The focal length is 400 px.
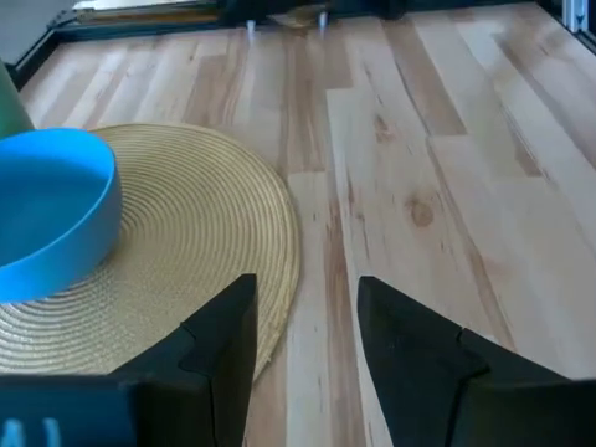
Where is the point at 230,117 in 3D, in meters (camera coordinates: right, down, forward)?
(-0.076, -0.118, 0.446)

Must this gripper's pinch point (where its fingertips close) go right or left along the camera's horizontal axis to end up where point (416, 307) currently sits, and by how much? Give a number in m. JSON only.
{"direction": "right", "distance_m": 0.021}

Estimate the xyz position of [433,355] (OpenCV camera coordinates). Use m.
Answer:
(0.023, 0.022, 0.069)

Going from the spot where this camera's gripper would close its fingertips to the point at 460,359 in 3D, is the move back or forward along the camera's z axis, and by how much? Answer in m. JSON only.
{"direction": "back", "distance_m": 0.045}

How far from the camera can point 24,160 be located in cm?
32.0

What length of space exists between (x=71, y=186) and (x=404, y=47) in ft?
1.426

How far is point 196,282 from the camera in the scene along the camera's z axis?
0.294 m

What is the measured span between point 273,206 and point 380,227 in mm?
90

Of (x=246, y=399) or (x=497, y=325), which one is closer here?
(x=246, y=399)

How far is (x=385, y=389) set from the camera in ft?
0.292

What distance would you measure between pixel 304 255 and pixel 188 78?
1.077ft

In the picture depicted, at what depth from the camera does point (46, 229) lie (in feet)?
1.068

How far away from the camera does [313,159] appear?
38.7 cm

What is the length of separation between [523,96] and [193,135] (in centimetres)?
35.4

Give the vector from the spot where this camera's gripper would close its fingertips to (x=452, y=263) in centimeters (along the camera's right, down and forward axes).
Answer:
(10.8, 0.9, 18.8)

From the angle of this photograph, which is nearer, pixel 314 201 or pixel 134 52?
pixel 314 201

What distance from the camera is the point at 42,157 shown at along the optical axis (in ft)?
1.059

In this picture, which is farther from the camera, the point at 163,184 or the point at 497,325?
the point at 163,184

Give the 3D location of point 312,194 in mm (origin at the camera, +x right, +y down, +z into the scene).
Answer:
(12, -26, 355)

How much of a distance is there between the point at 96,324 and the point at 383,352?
248mm

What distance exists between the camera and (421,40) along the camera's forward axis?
0.543 metres

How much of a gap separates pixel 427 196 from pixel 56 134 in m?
0.310

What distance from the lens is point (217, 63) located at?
535 mm

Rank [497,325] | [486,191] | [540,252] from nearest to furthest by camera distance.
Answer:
[497,325], [540,252], [486,191]

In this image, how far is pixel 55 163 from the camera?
0.327 meters

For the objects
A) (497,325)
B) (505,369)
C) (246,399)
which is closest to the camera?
(505,369)

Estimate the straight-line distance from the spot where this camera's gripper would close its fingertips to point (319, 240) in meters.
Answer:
0.210
